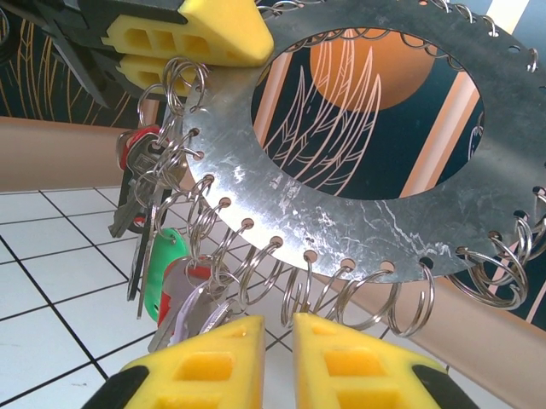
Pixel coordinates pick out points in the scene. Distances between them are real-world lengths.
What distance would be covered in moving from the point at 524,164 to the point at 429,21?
0.244 feet

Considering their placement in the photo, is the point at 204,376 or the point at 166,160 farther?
the point at 166,160

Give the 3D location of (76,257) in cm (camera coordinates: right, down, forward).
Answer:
(-28.2, 7.1, 48.0)

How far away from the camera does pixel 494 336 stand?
514 mm

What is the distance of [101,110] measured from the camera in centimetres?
72.5

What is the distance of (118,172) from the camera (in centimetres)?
81.3

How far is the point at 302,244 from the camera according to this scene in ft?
0.333

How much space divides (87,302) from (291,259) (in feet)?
1.311

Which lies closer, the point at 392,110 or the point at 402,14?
the point at 402,14

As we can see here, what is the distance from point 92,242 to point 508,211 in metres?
0.554

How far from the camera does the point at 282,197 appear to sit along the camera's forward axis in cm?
10.9

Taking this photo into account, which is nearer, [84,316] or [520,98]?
[520,98]

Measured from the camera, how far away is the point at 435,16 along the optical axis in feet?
0.462

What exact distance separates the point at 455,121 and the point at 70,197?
26.98 inches

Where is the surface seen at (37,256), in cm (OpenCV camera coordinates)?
(-32.0, 6.7, 45.5)

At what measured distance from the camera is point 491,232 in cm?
9.7

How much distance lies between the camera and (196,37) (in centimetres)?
13.0
